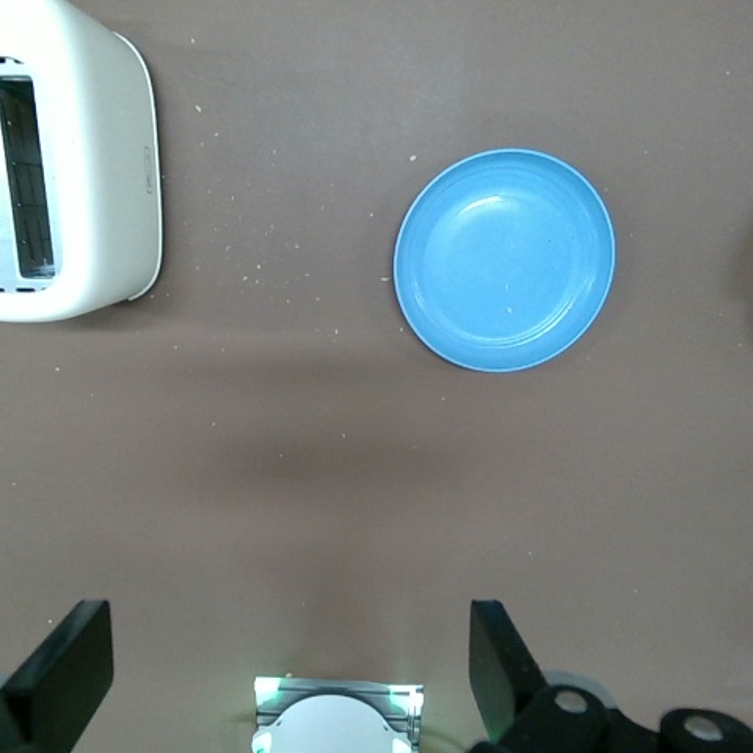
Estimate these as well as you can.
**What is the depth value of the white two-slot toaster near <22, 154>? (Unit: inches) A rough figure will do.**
Roughly 17in from the viewpoint.

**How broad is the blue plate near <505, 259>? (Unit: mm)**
200mm or so.

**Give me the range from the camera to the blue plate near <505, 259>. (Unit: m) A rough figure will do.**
It's 0.56m away.

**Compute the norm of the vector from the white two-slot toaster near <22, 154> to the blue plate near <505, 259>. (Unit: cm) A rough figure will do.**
Just about 40cm.

